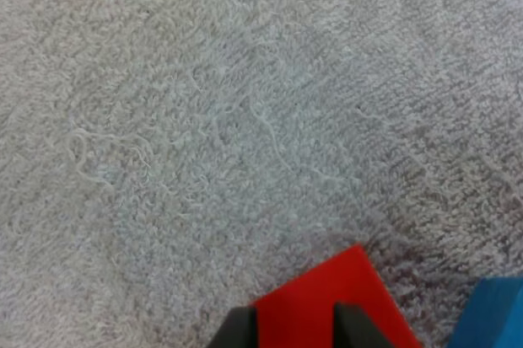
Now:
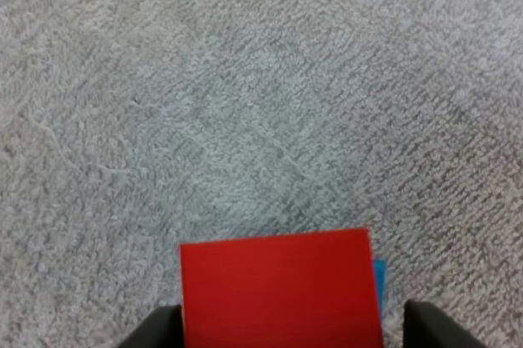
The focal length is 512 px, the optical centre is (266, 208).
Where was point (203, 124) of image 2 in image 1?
[426, 144]
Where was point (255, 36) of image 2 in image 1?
[495, 62]
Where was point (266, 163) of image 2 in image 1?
[490, 196]
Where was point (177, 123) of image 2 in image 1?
[399, 139]
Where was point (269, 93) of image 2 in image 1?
[503, 124]
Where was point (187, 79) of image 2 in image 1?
[417, 95]
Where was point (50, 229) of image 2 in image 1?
[253, 224]
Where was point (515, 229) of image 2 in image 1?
out of view
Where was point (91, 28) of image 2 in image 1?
[324, 27]
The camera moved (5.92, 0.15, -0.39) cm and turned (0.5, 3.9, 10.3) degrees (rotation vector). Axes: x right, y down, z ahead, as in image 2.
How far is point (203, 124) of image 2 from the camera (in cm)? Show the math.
Match in image 1: (426, 144)
Lens distortion: small
With the camera's turn undone = (426, 144) rotated by (-0.5, -3.9, -10.3) degrees = (375, 126)
Parallax in x = 375 - 203 = 172 px
Pixels from centre = 375 - 266 = 109 px
Depth = (focal length · move right - pixels from centre · move ahead) / parallax = (512 · 5.92 - 109 · (-0.39)) / 172 = (3031.04 - (-42.51)) / 172 = 3073.55 / 172 = 17.9 cm
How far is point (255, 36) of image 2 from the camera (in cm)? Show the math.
Match in image 1: (495, 62)
Lens distortion: small
With the camera's turn undone = (495, 62) rotated by (-0.5, -3.9, -10.3) degrees = (426, 36)
Parallax in x = 426 - 255 = 171 px
Pixels from centre = 426 - 266 = 160 px
Depth = (focal length · move right - pixels from centre · move ahead) / parallax = (512 · 5.92 - 160 · (-0.39)) / 171 = (3031.04 - (-62.4)) / 171 = 3093.44 / 171 = 18.1 cm
